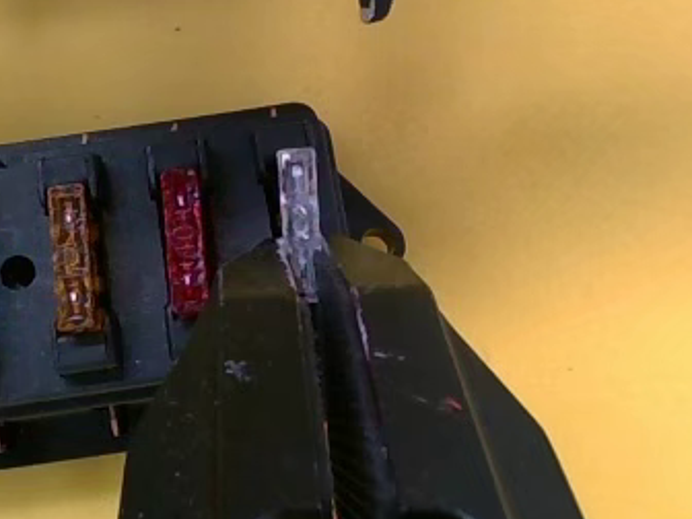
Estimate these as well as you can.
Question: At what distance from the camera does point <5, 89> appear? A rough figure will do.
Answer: 6 inches, roughly.

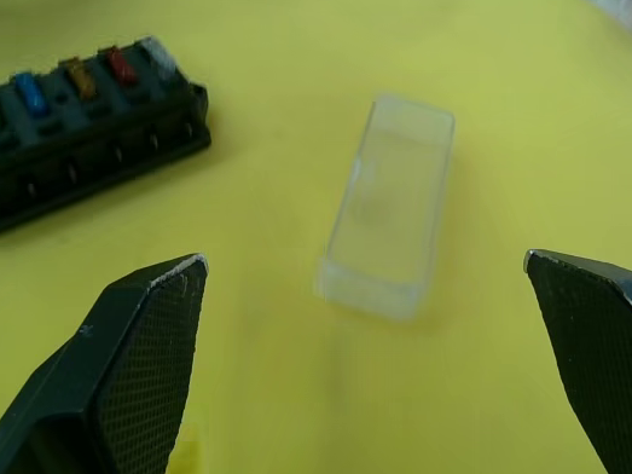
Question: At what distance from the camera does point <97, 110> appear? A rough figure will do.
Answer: 7 inches, roughly.

